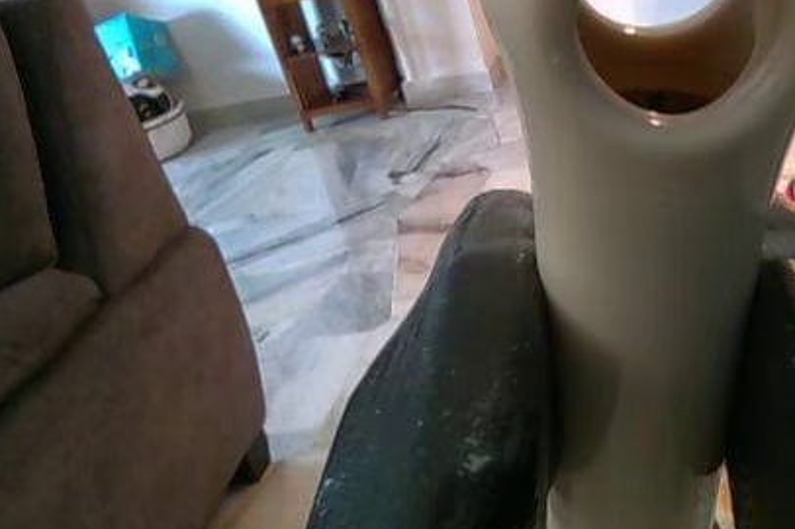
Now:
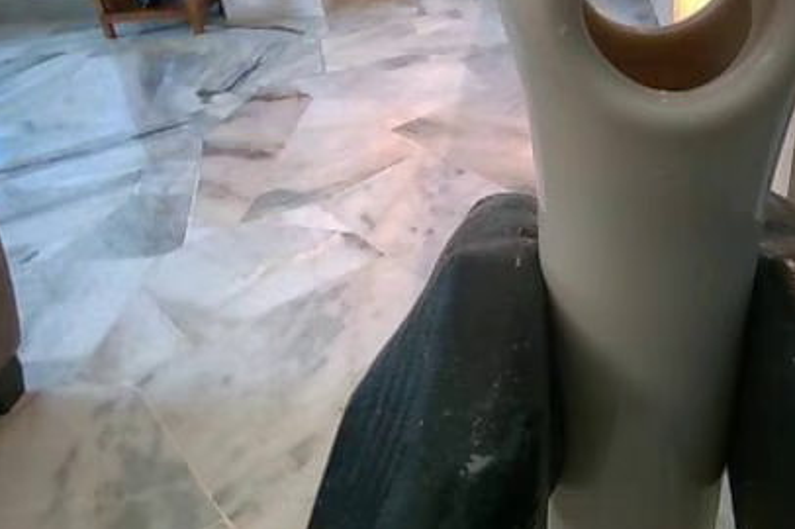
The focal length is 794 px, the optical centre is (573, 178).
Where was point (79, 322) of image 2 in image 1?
[309, 395]
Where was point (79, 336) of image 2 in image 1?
[310, 408]
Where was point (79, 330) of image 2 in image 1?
[309, 403]
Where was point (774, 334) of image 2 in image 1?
on the gripper
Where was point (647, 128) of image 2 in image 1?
moved
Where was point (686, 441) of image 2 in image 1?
on the gripper
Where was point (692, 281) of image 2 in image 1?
on the gripper
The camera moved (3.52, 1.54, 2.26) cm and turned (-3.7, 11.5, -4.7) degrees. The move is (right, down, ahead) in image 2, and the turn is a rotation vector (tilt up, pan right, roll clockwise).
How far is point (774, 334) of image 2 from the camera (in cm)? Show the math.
Same point in image 1: it moves with the camera, so can't triangulate
Depth ≈ 7.1 cm
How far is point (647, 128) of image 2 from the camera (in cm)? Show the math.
Same point in image 1: it moved, so can't triangulate
Depth ≈ 6.0 cm
